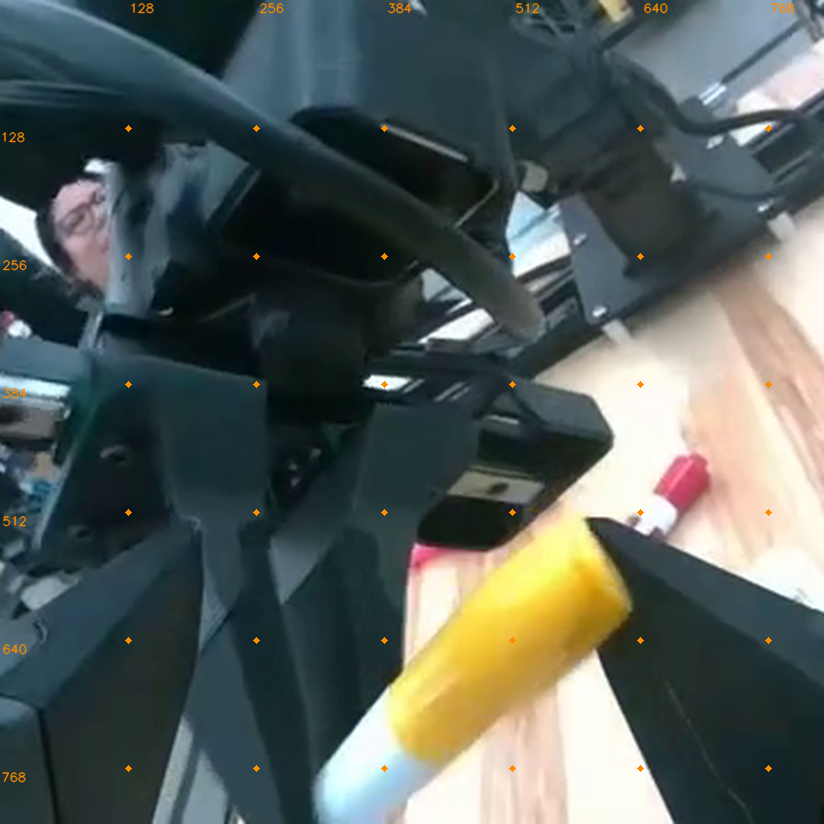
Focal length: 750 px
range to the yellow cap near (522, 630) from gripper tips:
2.9 cm.
